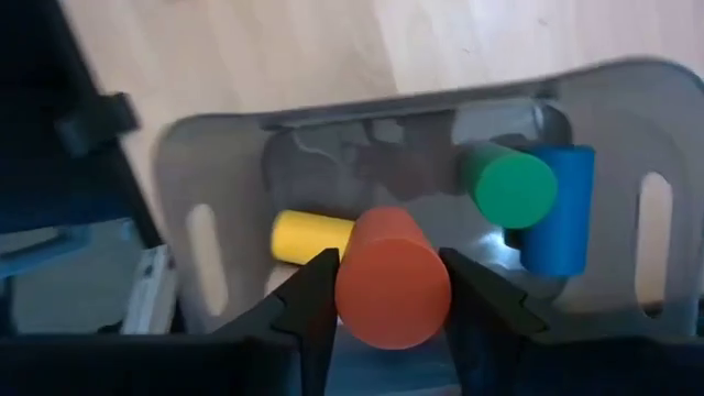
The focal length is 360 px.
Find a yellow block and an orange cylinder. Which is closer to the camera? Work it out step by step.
Yellow block: at (306, 232), depth ≈ 19.1 cm
Orange cylinder: at (392, 284), depth ≈ 8.5 cm
Compare the depths: 8.5 < 19.1
Closer to the camera: orange cylinder
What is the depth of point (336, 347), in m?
0.24
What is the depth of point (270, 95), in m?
0.21
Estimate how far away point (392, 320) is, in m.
0.09
